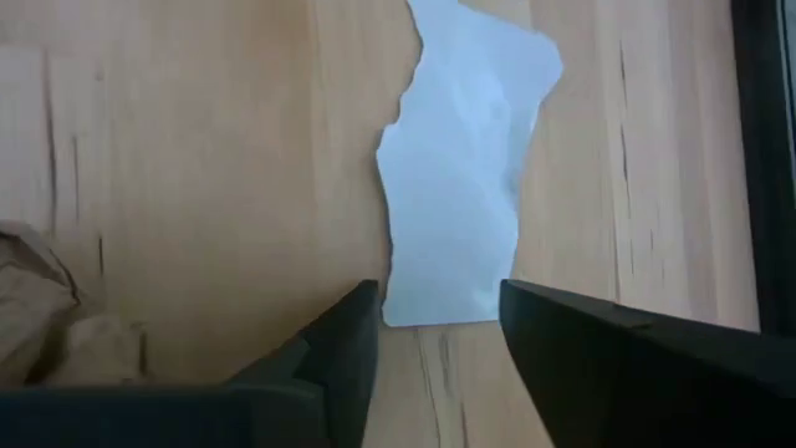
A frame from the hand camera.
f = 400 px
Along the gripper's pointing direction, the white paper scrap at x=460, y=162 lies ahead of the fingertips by 3.1 centimeters.
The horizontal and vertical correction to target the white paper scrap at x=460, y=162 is 0.9 centimeters right and 3.0 centimeters up.
